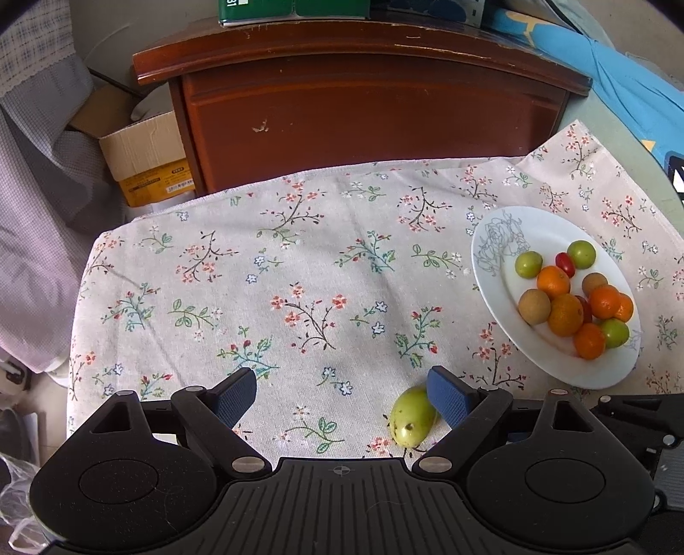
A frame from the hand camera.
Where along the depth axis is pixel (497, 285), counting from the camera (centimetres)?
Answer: roughly 23.9 cm
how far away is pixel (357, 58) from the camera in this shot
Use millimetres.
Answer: roughly 215 mm
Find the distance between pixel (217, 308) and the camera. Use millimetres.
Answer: roughly 229 mm
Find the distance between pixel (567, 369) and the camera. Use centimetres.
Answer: roughly 19.6 cm
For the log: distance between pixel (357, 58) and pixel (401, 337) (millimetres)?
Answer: roughly 232 mm
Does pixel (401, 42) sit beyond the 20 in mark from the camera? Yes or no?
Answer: no
